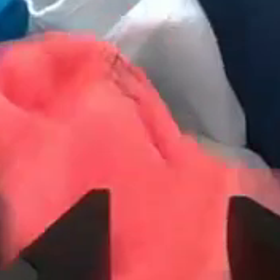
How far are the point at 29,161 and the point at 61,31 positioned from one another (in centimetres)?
7.3

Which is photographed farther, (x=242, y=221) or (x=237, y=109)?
(x=237, y=109)

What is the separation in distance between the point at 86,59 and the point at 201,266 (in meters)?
0.064

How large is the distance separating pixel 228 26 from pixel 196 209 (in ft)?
0.238

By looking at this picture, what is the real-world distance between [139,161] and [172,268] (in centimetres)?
2.8

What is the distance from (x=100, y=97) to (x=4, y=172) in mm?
32

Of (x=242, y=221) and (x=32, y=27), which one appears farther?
(x=32, y=27)

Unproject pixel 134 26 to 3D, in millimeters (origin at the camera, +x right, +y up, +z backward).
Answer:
(-2, 38, -171)

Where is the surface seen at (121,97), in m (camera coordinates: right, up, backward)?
(-0.005, 0.011, -0.139)

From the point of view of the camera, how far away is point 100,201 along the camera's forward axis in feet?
0.328

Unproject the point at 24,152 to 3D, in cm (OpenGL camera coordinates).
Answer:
(-3.0, -0.3, -13.5)

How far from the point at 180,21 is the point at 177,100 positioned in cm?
3.3

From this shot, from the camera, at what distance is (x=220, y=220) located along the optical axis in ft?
0.446

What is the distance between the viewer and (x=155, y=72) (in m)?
0.181

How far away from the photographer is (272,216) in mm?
94

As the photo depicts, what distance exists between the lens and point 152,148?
0.138m

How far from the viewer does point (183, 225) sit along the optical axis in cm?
13.3

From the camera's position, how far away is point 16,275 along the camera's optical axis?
68 millimetres

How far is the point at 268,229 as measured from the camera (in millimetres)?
88

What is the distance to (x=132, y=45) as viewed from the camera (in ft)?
0.572
